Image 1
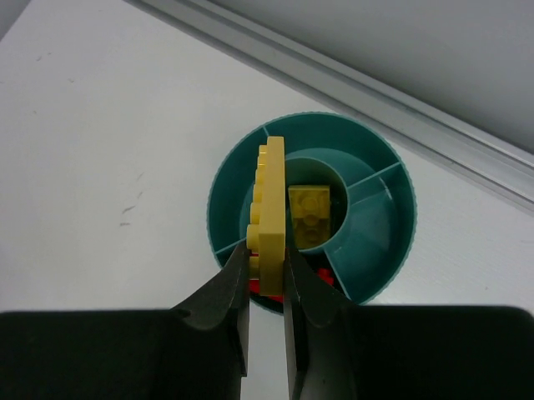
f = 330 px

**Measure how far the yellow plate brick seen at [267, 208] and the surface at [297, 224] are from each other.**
The distance separating the yellow plate brick seen at [267, 208] and the surface at [297, 224] is roughly 0.112 m.

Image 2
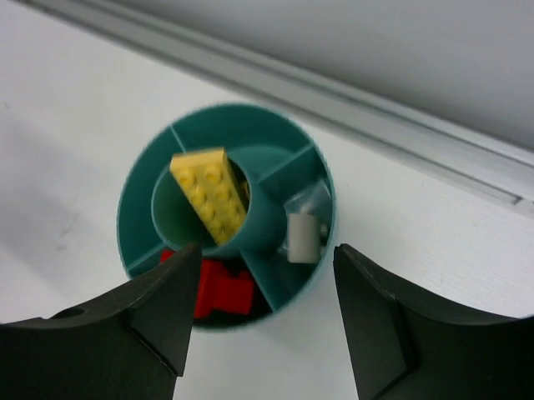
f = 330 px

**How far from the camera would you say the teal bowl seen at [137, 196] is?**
The estimated depth of the teal bowl seen at [137, 196] from the camera is 0.237 m.

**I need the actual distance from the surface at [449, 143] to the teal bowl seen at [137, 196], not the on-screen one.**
The direct distance between the surface at [449, 143] and the teal bowl seen at [137, 196] works out to 0.267 m.

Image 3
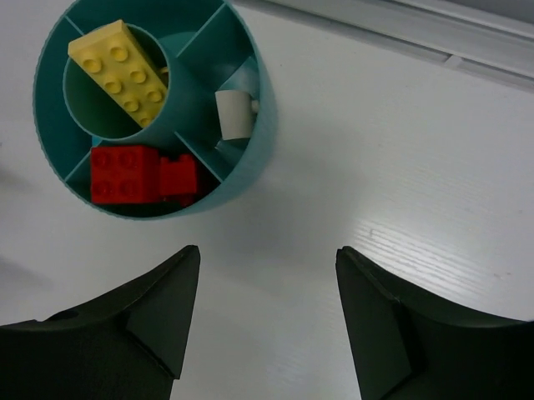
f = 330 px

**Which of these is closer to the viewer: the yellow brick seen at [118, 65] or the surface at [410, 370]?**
Out of the yellow brick seen at [118, 65] and the surface at [410, 370], closest to the camera is the surface at [410, 370].

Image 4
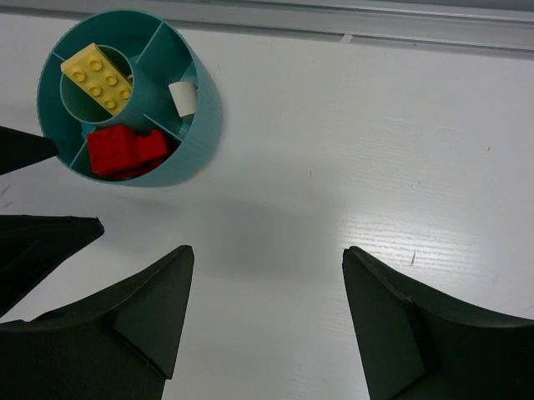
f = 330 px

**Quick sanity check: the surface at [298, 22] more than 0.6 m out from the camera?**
No

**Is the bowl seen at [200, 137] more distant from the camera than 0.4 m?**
No

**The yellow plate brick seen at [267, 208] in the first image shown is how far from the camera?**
The distance between the camera and the yellow plate brick seen at [267, 208] in the first image shown comes out to 0.131 m.

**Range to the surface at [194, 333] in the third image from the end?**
The depth of the surface at [194, 333] in the third image from the end is 0.286 m.

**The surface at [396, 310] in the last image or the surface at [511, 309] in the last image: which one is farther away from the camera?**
Of the surface at [396, 310] in the last image and the surface at [511, 309] in the last image, the one with the larger depth is the surface at [511, 309] in the last image.

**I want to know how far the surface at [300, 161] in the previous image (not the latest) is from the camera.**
The surface at [300, 161] in the previous image (not the latest) has a depth from the camera of 0.274 m.

